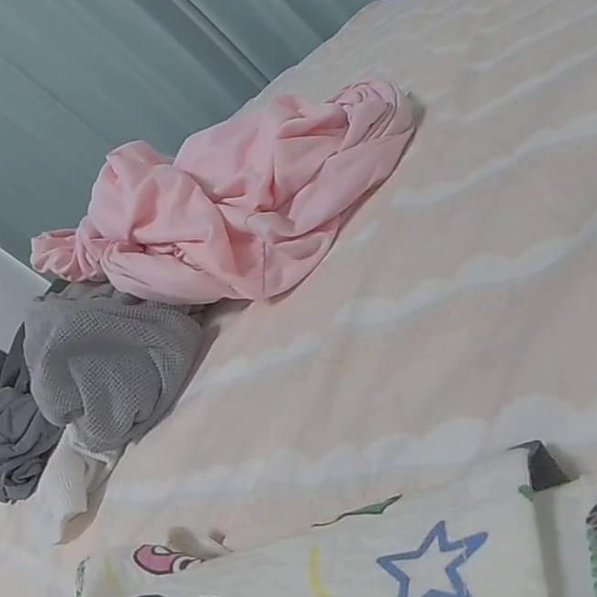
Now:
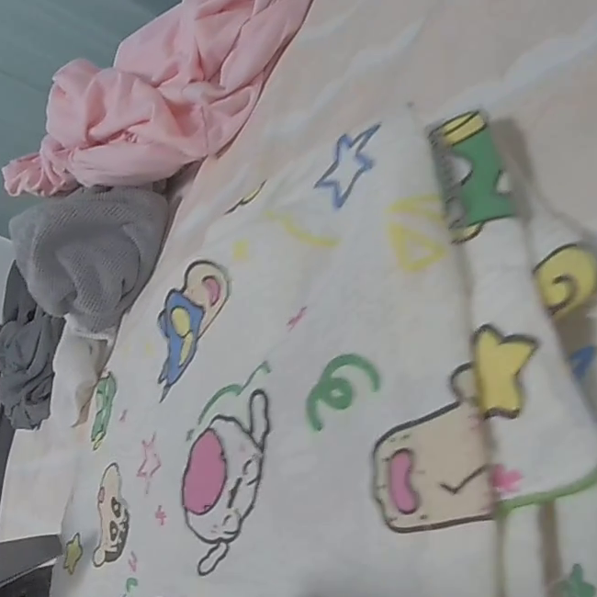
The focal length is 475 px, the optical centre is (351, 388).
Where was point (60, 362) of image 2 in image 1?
[50, 474]
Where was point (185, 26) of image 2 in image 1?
[264, 140]
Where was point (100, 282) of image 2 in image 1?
[111, 407]
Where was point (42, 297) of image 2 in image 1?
[44, 405]
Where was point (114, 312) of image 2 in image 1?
[120, 438]
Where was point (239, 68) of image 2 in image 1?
[315, 207]
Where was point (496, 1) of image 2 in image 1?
out of view
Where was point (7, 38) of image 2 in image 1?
[79, 77]
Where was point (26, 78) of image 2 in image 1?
[87, 121]
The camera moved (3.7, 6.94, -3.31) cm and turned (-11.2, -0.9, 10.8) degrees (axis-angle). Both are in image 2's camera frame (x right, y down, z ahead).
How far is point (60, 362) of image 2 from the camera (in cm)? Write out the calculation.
Same point in image 1: (50, 474)
Lens distortion: too large to triangulate
Estimated depth ≈ 38.1 cm
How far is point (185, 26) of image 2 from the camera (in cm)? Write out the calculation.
Same point in image 1: (264, 140)
Lens distortion: too large to triangulate
Estimated depth ≈ 32.0 cm
